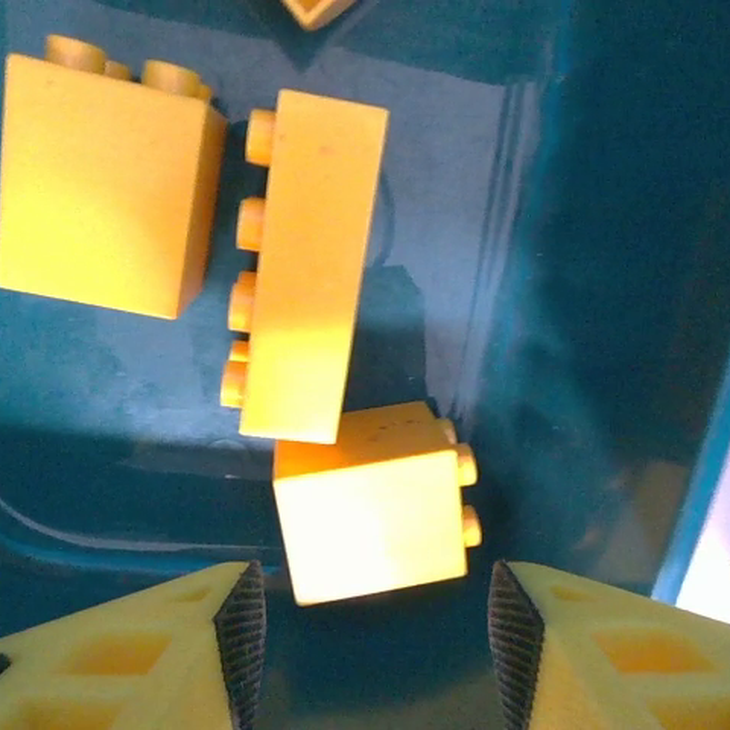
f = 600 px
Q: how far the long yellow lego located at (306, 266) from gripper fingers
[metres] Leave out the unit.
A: 0.06
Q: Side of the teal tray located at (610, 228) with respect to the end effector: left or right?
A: right
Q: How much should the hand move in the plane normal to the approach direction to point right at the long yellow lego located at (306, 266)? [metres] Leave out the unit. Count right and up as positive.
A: -0.01, 0.04
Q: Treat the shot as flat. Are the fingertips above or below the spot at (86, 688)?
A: above
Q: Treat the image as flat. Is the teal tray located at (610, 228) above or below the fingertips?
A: above
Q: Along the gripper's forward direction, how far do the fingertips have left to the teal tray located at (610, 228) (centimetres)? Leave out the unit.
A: 5
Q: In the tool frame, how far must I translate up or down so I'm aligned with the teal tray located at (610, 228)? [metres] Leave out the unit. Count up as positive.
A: 0.05
